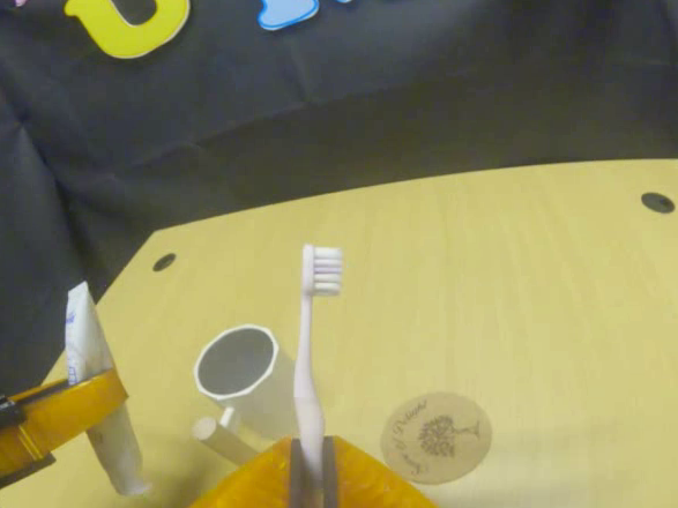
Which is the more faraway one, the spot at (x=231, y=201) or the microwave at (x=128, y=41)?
I don't see any microwave in this image.
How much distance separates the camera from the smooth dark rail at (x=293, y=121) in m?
I'd need a view that shows the smooth dark rail, and this one doesn't.
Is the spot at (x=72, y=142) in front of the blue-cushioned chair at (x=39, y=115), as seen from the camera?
I can't find the blue-cushioned chair in this picture.
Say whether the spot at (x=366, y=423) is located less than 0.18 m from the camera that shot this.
no
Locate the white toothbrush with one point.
(x=308, y=411)
